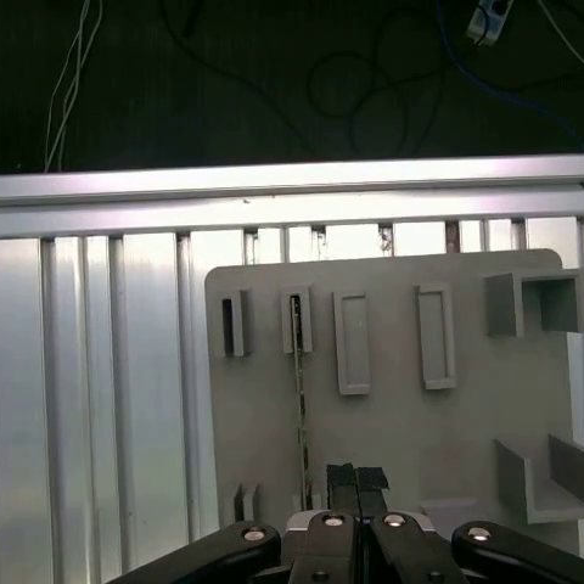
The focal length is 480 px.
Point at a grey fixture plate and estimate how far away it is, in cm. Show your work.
Position in the image: (422, 410)
Endpoints: (214, 418), (570, 398)
Apparent size = √((570 - 214)² + (418 - 398)²) = 357 px
Real size ≈ 20.6 cm
Depth = focal length · real size / apparent size = 480 · 20.6 / 357 = 27.7 cm
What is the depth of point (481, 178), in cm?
28.7
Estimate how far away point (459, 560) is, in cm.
11.3
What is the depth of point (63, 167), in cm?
109.9
